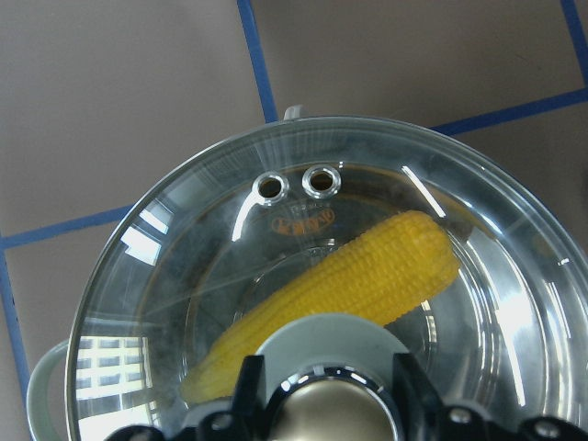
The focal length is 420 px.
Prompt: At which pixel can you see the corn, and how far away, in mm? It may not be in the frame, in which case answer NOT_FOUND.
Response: (367, 266), 232 millimeters

